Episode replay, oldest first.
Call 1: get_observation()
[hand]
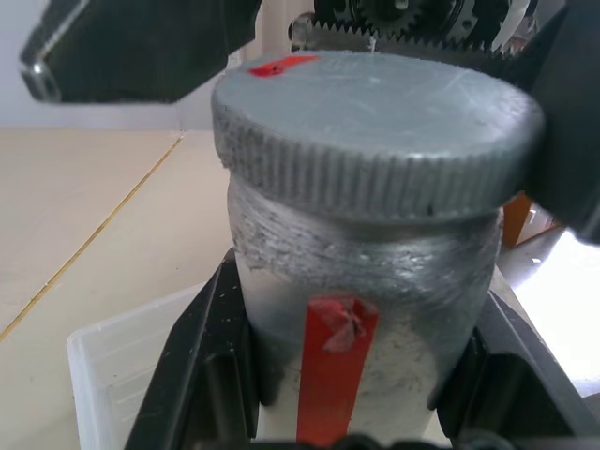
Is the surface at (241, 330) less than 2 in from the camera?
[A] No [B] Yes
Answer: [A]
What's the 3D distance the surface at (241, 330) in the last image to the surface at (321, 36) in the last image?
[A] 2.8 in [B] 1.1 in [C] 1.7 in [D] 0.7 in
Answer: [A]
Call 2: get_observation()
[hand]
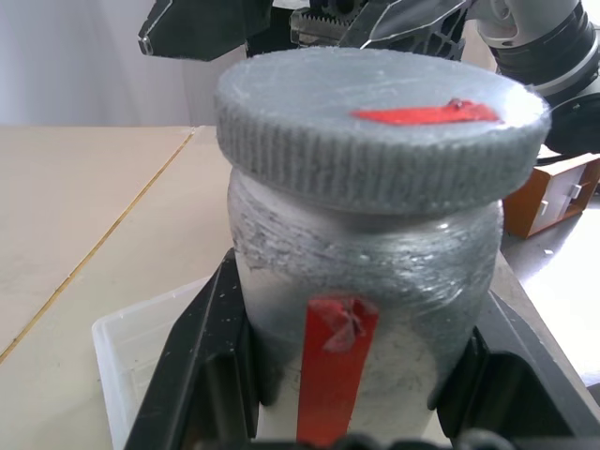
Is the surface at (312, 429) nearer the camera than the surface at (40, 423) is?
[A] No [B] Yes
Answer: [B]
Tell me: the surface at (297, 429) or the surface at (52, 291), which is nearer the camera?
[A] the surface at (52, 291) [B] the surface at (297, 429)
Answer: [B]
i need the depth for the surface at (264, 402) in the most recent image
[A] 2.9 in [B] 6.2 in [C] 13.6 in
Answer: [A]
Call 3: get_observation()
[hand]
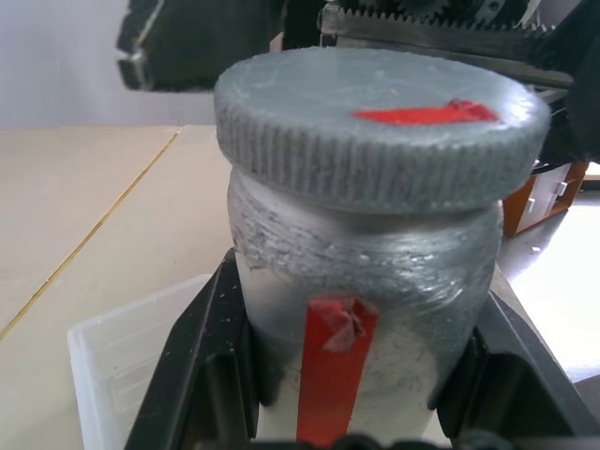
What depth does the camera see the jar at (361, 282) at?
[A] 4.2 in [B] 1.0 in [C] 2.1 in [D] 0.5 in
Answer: [C]
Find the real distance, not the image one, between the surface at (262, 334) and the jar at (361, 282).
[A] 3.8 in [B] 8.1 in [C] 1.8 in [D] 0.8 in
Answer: [D]
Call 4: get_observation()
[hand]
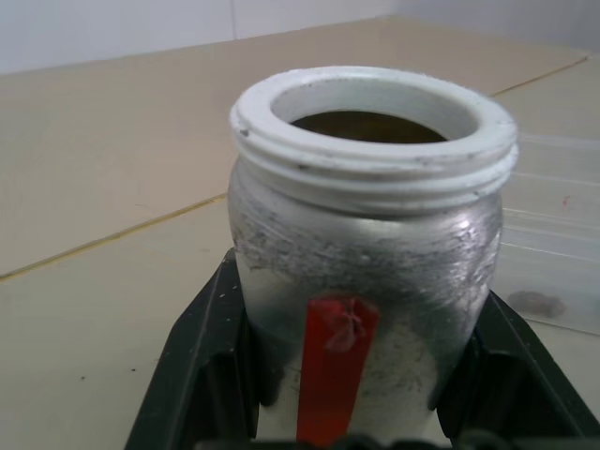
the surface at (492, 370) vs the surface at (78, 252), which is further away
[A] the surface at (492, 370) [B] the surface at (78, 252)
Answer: [B]
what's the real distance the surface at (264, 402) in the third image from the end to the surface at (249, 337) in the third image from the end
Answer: 0.7 in
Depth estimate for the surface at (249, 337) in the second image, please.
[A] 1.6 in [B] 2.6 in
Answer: [B]
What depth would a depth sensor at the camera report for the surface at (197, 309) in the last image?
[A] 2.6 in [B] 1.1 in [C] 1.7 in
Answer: [A]
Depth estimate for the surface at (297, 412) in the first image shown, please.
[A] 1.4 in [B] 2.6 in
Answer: [B]
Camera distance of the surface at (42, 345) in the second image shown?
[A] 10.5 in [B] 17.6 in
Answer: [A]
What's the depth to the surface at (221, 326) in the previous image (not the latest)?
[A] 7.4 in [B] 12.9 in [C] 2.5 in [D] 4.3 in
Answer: [C]
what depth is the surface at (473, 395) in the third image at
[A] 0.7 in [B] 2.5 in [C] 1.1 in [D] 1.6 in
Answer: [B]
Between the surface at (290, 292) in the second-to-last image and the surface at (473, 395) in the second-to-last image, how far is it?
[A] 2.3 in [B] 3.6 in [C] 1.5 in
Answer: [C]
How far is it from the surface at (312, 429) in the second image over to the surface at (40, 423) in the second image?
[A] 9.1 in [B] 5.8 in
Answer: [A]
